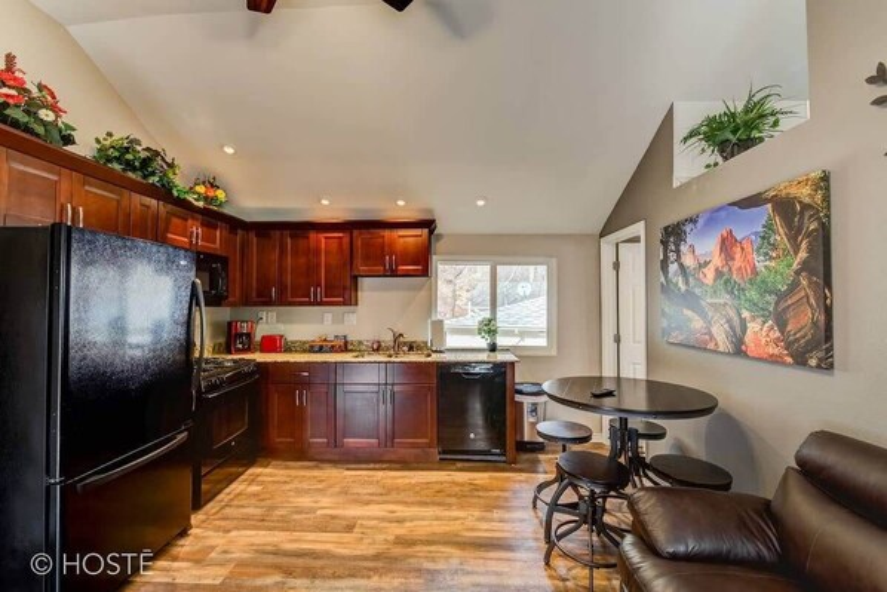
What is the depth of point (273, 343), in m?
4.34
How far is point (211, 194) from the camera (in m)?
3.62
